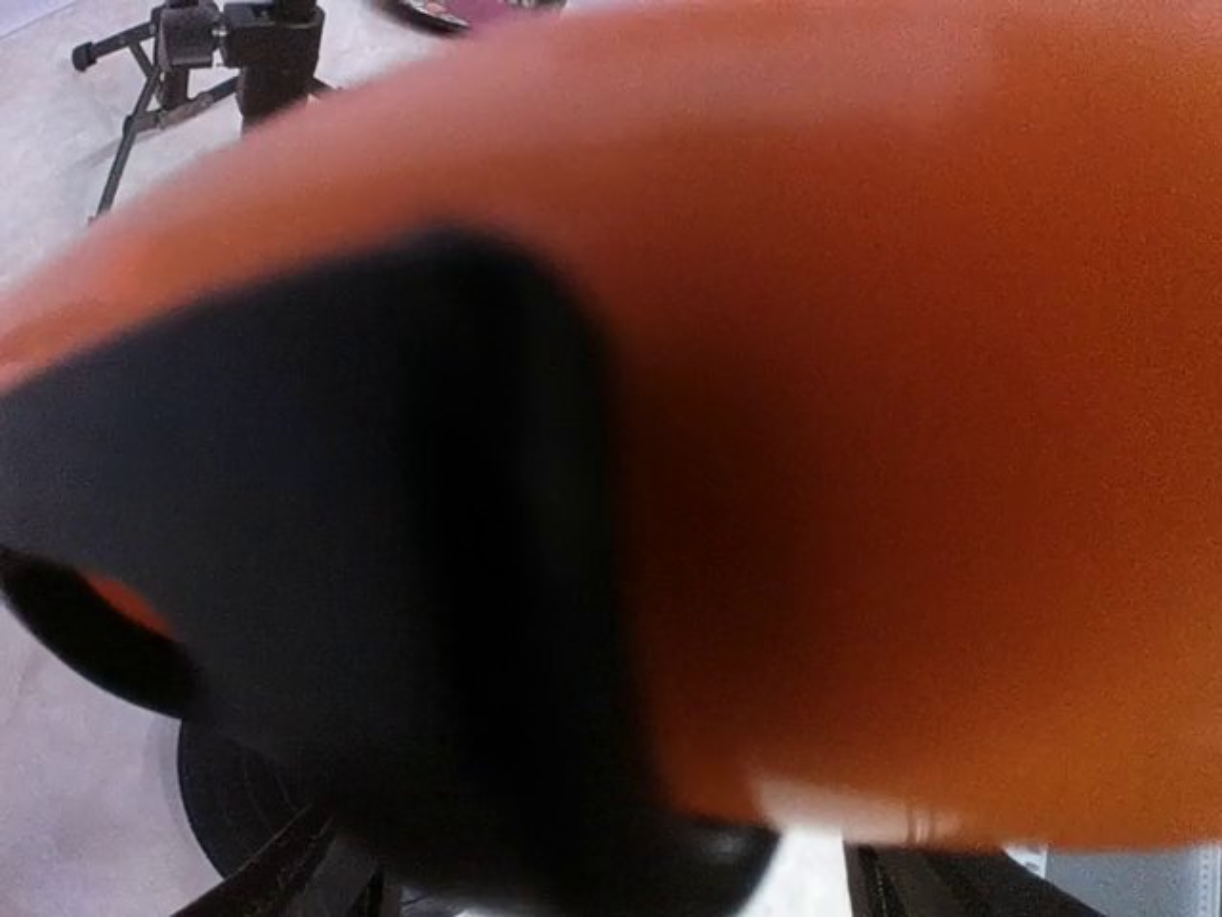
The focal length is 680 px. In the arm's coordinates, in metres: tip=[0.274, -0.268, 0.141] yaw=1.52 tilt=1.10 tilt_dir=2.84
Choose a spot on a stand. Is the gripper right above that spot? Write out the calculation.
Stand: pixel (270, 42)
Where the gripper would land: (443, 822)
Gap right in the picture ≈ -0.102 m
Gap up in the picture ≈ 0.155 m
Picture right, in the arm's axes = (cos(yaw), sin(yaw)) = (cos(1.52), sin(1.52)) = (0.051, 0.999)
Picture up, in the arm's axes = (-sin(yaw), cos(yaw)) = (-0.999, 0.051)
Move = gap right × picture right + gap up × picture up = -0.102 × (0.051, 0.999) + 0.155 × (-0.999, 0.051) = (-0.160, -0.094) m
Target = tip + move = (0.274, -0.268) + (-0.160, -0.094) = (0.114, -0.362) m
Length of the move = √((-0.160)² + (-0.094)²) = 0.186 m
Lined up (within 0.02 m)? 0.186 ≥ 0.02, so no
